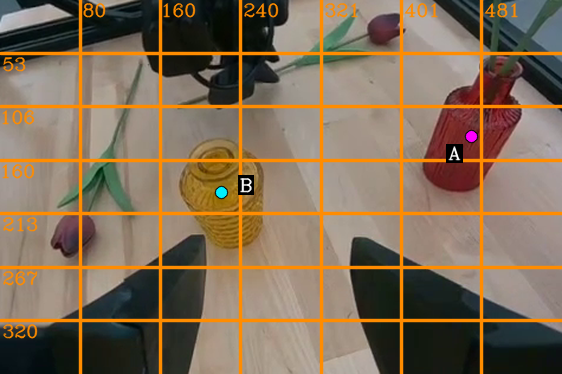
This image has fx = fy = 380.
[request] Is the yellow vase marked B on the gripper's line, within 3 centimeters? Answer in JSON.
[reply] {"estimate": false}
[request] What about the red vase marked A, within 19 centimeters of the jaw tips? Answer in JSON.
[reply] {"estimate": false}
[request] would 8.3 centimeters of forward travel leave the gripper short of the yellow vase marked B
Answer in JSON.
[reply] {"estimate": true}
